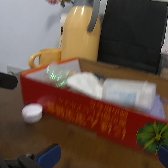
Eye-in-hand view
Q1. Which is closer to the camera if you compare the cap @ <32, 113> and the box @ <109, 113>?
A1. the box

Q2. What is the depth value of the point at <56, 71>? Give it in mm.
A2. 300 mm

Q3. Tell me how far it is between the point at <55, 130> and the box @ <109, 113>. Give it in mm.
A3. 102 mm

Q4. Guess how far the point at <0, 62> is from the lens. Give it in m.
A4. 1.353 m

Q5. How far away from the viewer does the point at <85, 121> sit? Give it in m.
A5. 0.240 m

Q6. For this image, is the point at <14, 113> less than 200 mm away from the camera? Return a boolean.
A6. false

